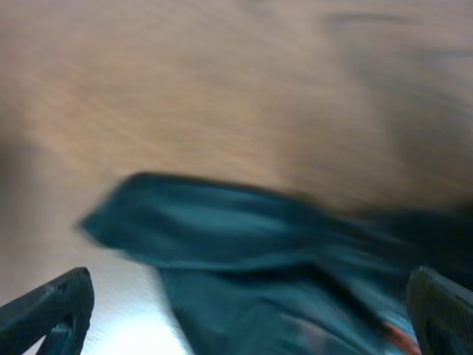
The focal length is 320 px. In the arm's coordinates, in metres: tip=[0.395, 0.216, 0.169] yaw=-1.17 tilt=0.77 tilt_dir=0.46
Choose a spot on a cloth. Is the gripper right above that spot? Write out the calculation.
Cloth: pixel (284, 274)
Spot straight below the gripper: (258, 290)
Offset right in the picture ≈ 0.021 m
Offset up in the picture ≈ 0.013 m
Picture right, in the arm's axes = (cos(yaw), sin(yaw)) = (cos(-1.17), sin(-1.17)) = (0.390, -0.921)
Picture up, in the arm's axes = (-sin(yaw), cos(yaw)) = (0.921, 0.390)
Move = offset right × picture right + offset up × picture up = 0.021 × (0.390, -0.921) + 0.013 × (0.921, 0.390) = (0.020, -0.014) m
New position = tip + move = (0.395, 0.216) + (0.020, -0.014) = (0.415, 0.202) m
Length of the move = √(0.020² + (-0.014)²) = 0.024 m
Lined up (within 0.02 m)? 0.024 ≥ 0.02, so no
